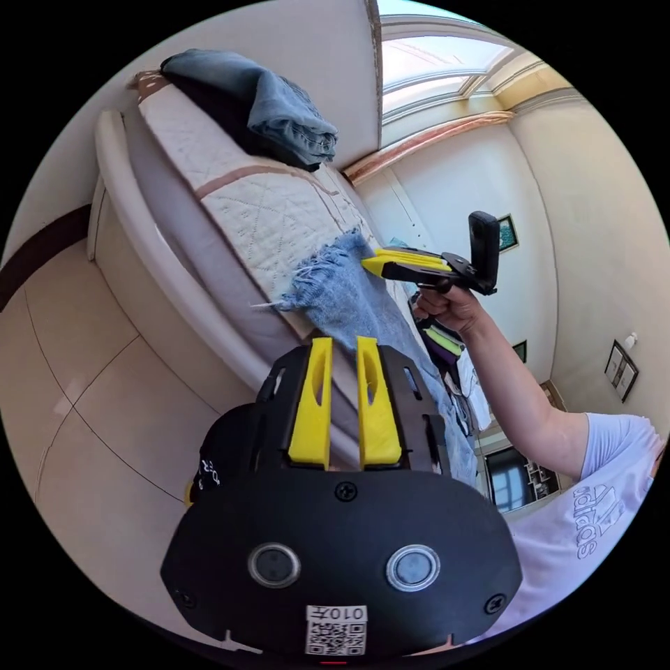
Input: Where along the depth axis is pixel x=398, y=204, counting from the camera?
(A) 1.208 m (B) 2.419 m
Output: B
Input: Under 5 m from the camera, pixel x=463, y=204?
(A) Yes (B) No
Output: A
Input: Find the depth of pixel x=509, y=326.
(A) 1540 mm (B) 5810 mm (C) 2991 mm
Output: C
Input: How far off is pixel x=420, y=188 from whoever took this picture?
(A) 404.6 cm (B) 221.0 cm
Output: B
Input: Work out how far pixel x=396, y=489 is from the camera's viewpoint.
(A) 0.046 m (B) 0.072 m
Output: A
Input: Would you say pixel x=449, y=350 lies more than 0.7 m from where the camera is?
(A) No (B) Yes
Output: B
